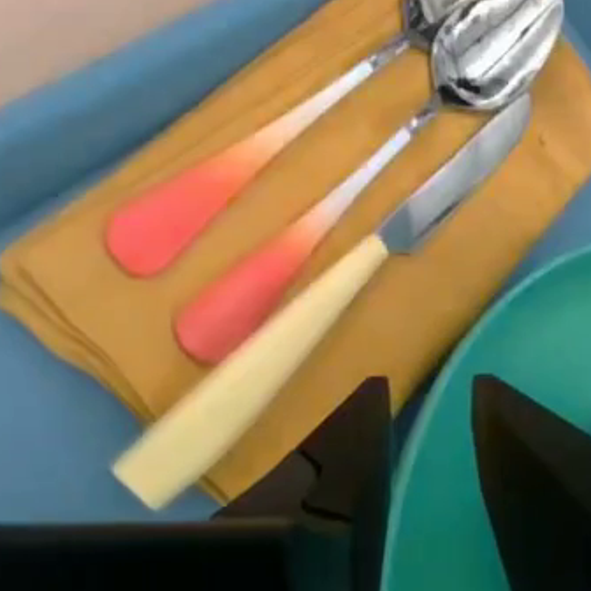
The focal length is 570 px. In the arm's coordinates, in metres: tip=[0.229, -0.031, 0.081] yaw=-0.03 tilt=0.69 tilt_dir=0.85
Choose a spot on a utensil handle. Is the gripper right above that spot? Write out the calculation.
Utensil handle: pixel (210, 419)
Spot straight below the gripper: (291, 392)
Error right in the picture ≈ -0.025 m
Error up in the picture ≈ -0.007 m
Picture right, in the arm's axes = (cos(yaw), sin(yaw)) = (cos(-0.03), sin(-0.03)) = (1.000, -0.030)
Picture up, in the arm's axes = (-sin(yaw), cos(yaw)) = (0.030, 1.000)
Move = error right * picture right + error up * picture up = -0.025 * (1.000, -0.030) + (-0.007) * (0.030, 1.000) = (-0.025, -0.006) m
Goal = tip + move = (0.229, -0.031) + (-0.025, -0.006) = (0.204, -0.037) m
Distance to move = sqrt((-0.025)^2 + (-0.006)^2) = 0.026 m
Lined up (within 0.02 m)? 0.026 >= 0.02, so no
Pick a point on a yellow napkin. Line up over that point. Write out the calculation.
Yellow napkin: pixel (99, 313)
Spot straight below the gripper: (291, 392)
Error right in the picture ≈ -0.056 m
Error up in the picture ≈ 0.022 m
Picture right, in the arm's axes = (cos(yaw), sin(yaw)) = (cos(-0.03), sin(-0.03)) = (1.000, -0.030)
Picture up, in the arm's axes = (-sin(yaw), cos(yaw)) = (0.030, 1.000)
Move = error right * picture right + error up * picture up = -0.056 * (1.000, -0.030) + 0.022 * (0.030, 1.000) = (-0.055, 0.024) m
Goal = tip + move = (0.229, -0.031) + (-0.055, 0.024) = (0.174, -0.007) m
Distance to move = sqrt((-0.055)^2 + 0.024^2) = 0.060 m
Lined up before the move (within 0.02 m)? 0.060 >= 0.02, so no
